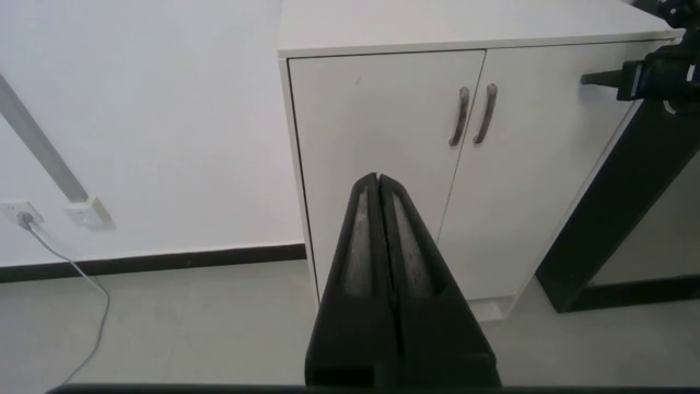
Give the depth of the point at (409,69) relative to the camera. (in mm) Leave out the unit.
460

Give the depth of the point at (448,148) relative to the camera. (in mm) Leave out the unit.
566

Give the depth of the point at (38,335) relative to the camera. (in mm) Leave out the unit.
1021

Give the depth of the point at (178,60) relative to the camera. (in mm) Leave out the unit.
716

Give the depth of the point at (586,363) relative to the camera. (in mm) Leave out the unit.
977

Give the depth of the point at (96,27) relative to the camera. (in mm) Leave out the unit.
662

